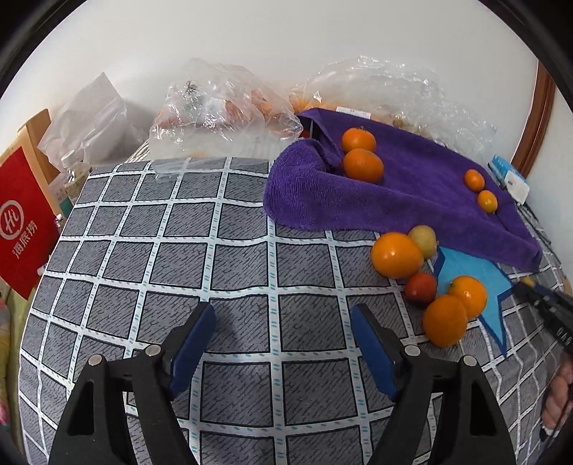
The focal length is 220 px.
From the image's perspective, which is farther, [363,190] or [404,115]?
[404,115]

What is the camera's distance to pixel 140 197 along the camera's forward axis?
164 mm

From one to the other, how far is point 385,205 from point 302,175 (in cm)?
6.4

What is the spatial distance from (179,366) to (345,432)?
84 millimetres

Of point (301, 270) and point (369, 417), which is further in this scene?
point (301, 270)

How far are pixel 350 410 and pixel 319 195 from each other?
13.2cm

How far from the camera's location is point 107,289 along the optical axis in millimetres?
112

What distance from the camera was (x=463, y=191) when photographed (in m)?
0.24

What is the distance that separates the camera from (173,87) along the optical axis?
0.22 meters

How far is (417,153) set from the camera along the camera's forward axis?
27.5cm

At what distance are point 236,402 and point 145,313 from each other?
0.239 ft

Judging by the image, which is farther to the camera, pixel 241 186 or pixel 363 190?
pixel 241 186

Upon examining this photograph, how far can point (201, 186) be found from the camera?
0.583 ft

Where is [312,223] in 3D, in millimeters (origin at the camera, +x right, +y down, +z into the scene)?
(21, -18, 156)

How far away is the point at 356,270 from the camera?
142mm

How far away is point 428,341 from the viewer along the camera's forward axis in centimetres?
11.0

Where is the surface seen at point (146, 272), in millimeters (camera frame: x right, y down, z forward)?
(-91, 16, 126)
